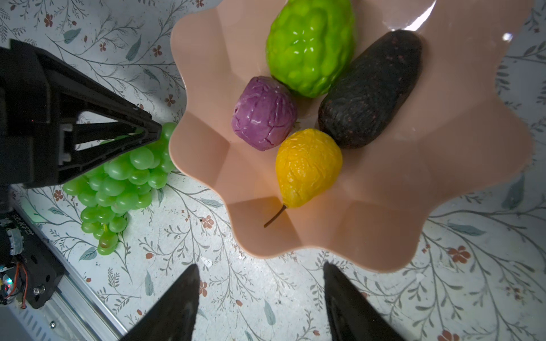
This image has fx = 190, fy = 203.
which closer to hand, the bumpy lime-green ball seen at (310, 50) or the yellow fruit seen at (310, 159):
The yellow fruit
end effector tip to the purple ball seen at (266, 110) distance:
10 centimeters
gripper centering move for the dark avocado:
7 centimeters to the right; 6 centimeters up
the fruit bowl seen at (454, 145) relative offset (hand frame):
14 centimeters to the right; 4 centimeters up; 7 centimeters forward
